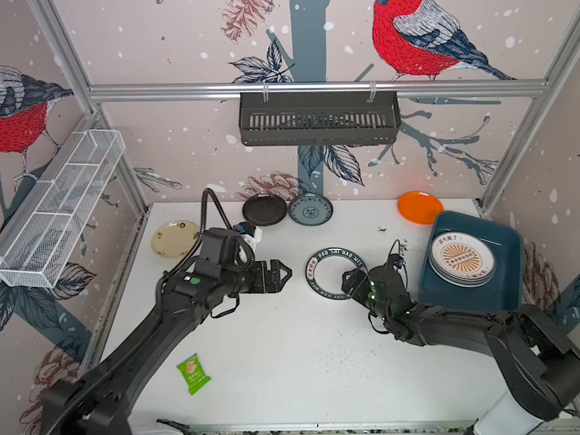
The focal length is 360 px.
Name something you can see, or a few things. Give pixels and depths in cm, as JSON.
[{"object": "small green patterned plate", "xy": [307, 208], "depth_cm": 121.1}, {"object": "orange plastic plate", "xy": [422, 208], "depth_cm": 120.5}, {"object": "green snack packet", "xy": [191, 368], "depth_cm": 86.1}, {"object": "white wire mesh shelf", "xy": [34, 258], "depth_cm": 70.6}]
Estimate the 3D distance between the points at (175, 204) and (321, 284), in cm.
58.8
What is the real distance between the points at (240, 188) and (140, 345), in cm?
80.9
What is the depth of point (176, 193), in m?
1.233
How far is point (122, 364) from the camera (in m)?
0.452
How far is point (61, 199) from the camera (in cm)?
80.6
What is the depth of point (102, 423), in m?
0.394
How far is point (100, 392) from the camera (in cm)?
42.0
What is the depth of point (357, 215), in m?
1.189
